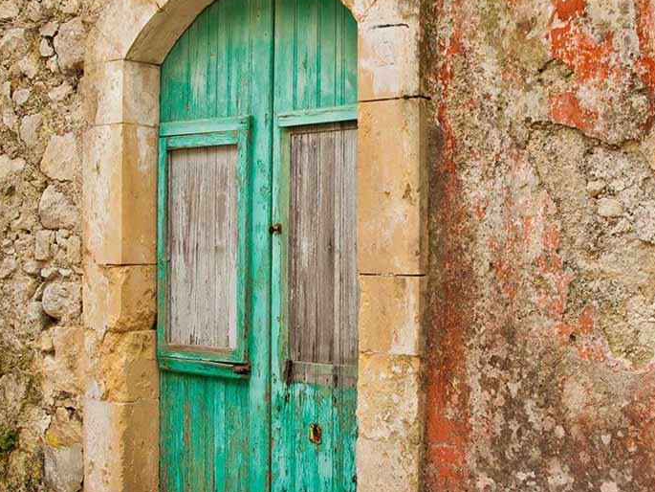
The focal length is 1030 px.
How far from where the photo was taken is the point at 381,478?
3.19 meters

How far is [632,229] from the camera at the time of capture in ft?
8.97

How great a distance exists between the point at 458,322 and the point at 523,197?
0.43 m

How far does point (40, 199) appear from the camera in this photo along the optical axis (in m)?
4.36

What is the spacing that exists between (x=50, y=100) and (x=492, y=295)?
2230 millimetres

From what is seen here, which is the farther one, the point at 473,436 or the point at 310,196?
the point at 310,196

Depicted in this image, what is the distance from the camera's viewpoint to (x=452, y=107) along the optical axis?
10.2ft

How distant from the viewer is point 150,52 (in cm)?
410

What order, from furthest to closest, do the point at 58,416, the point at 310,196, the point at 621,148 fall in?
the point at 58,416 → the point at 310,196 → the point at 621,148

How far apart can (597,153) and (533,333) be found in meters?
0.54

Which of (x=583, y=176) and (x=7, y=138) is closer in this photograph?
(x=583, y=176)

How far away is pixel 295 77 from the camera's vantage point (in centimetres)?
370

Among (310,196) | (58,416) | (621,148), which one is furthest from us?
(58,416)

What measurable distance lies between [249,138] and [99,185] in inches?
26.9

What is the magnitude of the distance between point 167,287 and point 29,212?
2.39ft

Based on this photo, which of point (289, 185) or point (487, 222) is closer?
point (487, 222)

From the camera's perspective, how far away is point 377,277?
3.21 meters

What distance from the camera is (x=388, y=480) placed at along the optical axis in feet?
10.4

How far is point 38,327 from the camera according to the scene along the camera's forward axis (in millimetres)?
4361

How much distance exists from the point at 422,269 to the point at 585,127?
2.16ft

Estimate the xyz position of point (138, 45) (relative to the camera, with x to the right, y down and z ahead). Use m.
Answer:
(-0.73, -0.77, 4.03)

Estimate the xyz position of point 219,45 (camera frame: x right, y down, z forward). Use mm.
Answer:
(-412, -767, 3987)

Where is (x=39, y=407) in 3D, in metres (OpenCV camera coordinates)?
(-1.19, 0.67, 4.38)
